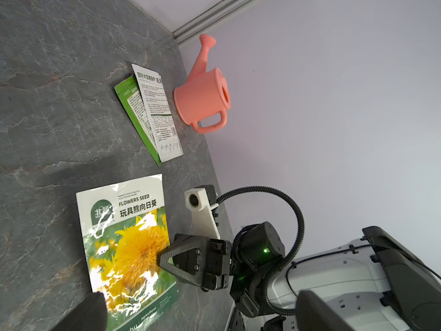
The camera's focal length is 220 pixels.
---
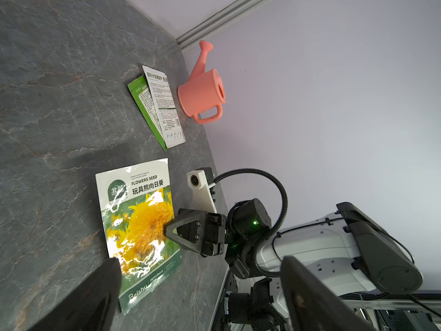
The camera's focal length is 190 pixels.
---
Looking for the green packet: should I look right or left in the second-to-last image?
left
